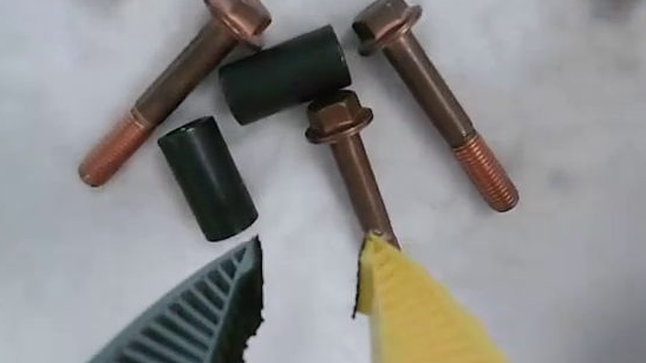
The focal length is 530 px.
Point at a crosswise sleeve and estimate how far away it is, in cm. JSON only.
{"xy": [284, 75], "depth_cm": 15.4}
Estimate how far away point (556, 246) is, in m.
0.178
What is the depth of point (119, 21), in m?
0.167
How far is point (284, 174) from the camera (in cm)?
17.6
